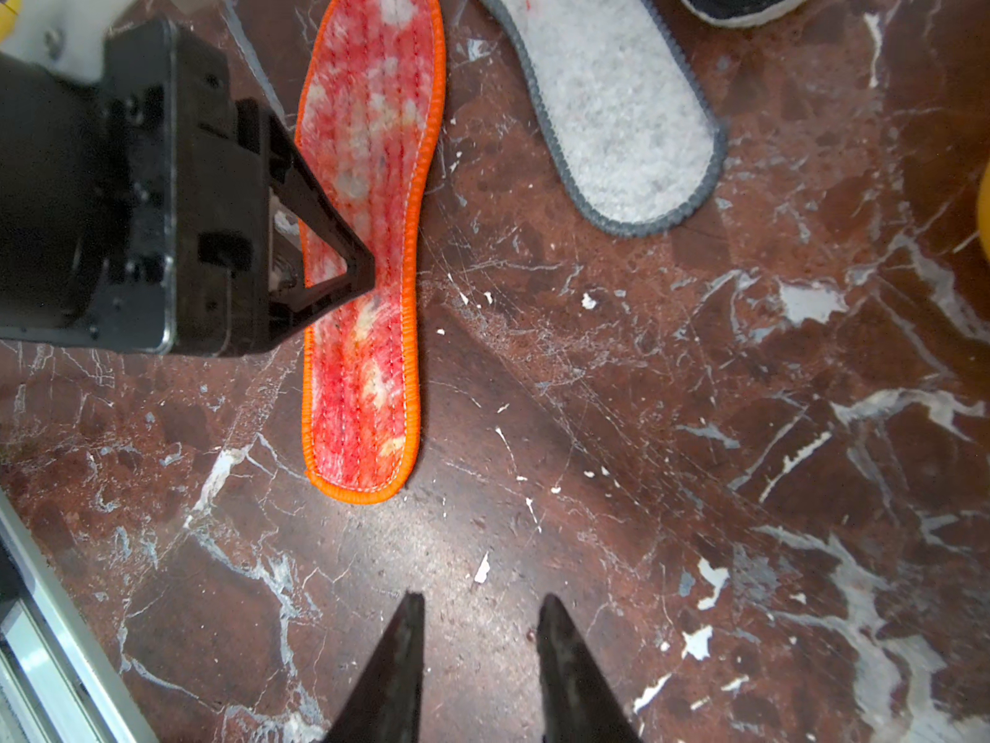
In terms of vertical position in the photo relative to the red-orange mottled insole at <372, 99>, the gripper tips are further down.
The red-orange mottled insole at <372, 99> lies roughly 8.1 in from the fingertips.
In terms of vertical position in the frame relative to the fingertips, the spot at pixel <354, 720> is further down.
